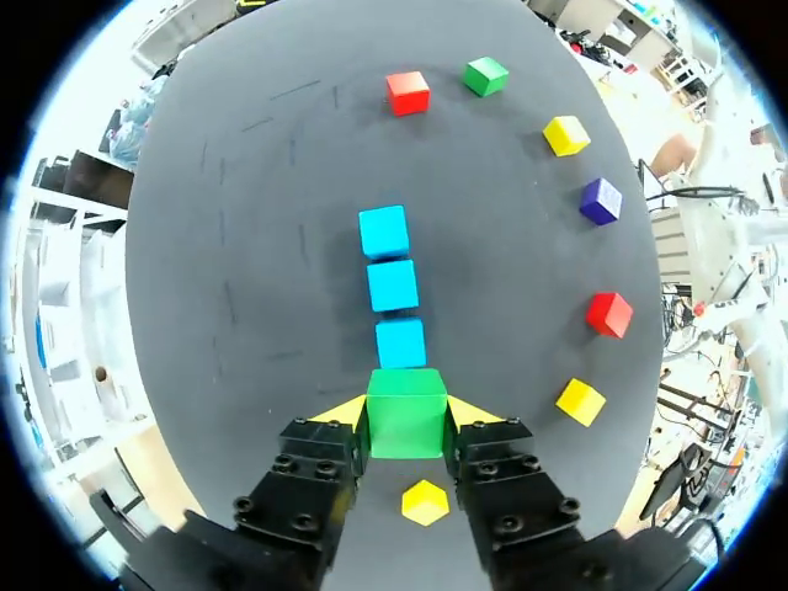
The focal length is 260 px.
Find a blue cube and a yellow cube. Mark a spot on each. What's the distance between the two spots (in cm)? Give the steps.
Blue cube: at (392, 280), depth ≈ 16.7 cm
Yellow cube: at (581, 400), depth ≈ 17.2 cm
Offset across the image ≈ 18.7 cm
Depth offset = 17.2 - 16.7 = 0.5 cm
Straight-line distance = sqrt(offset across the image^2 + depth offset^2) = sqrt(18.7^2 + 0.5^2) = 18.7 cm
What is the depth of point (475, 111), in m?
0.192
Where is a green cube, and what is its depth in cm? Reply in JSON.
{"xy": [406, 399], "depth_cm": 9.3}
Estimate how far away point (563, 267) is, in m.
0.196
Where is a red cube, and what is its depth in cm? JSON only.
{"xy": [409, 91], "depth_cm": 16.1}
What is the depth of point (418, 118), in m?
0.192
